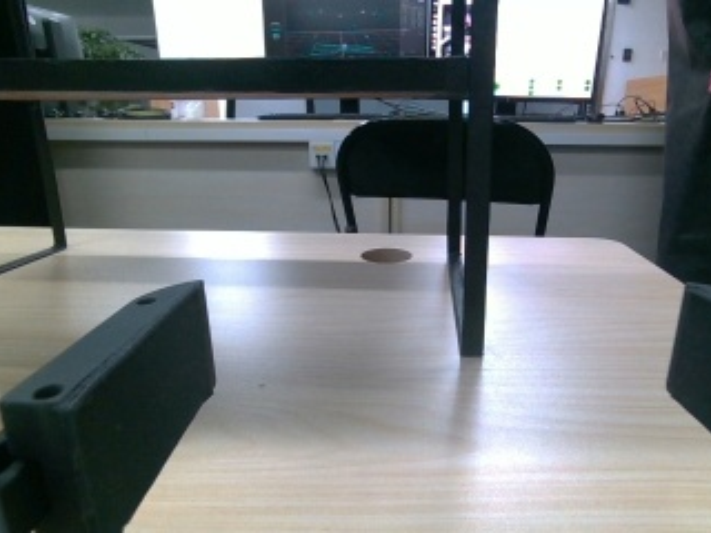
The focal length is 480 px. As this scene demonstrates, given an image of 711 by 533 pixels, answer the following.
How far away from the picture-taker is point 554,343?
0.267 meters

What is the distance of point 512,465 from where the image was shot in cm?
16.9

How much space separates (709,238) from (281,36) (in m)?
1.575

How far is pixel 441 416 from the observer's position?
201 millimetres

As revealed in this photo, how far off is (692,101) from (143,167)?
1.612m

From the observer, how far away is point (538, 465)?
0.168 m

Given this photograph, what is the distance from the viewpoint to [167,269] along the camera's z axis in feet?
1.389

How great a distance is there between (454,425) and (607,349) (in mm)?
120

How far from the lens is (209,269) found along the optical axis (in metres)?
0.417

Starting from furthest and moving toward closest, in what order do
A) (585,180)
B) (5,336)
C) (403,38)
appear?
(403,38)
(585,180)
(5,336)

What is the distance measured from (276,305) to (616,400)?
21.5 cm

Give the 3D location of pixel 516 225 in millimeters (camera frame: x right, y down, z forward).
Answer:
(499, -127, 1460)

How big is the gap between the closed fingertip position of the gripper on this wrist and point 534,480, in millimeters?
94

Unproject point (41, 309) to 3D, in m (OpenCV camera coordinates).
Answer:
(-0.211, 0.029, 0.343)

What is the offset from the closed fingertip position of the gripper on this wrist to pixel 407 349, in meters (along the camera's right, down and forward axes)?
(0.011, 0.039, 0.151)

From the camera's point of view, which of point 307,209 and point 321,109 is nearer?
point 307,209

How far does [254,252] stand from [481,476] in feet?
1.153

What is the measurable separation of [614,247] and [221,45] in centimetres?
391.2

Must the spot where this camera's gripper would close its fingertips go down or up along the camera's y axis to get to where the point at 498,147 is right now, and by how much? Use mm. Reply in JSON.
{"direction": "up", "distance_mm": 232}

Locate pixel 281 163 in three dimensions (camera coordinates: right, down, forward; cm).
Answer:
(-23.5, -33.1, 157.5)

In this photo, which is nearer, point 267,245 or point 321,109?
point 267,245

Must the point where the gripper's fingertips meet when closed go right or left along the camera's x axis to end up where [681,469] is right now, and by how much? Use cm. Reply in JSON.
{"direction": "right", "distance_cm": 9.8}

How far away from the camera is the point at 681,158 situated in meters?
1.165

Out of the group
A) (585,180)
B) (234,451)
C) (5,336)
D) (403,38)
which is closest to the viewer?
(234,451)

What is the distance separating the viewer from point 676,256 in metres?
1.186

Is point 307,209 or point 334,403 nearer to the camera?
point 334,403

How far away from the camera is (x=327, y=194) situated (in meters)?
1.585
